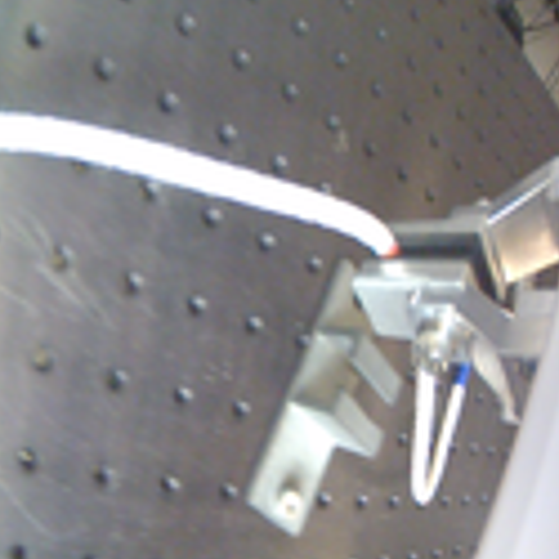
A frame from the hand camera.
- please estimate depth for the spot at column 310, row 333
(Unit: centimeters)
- 20.1 cm
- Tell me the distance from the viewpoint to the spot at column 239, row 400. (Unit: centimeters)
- 18.0 cm
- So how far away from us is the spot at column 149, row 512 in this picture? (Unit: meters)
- 0.158 m
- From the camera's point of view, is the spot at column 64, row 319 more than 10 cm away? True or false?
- true
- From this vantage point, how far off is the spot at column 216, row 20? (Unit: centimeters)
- 17.7 cm
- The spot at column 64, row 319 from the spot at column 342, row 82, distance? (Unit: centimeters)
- 14.6 cm
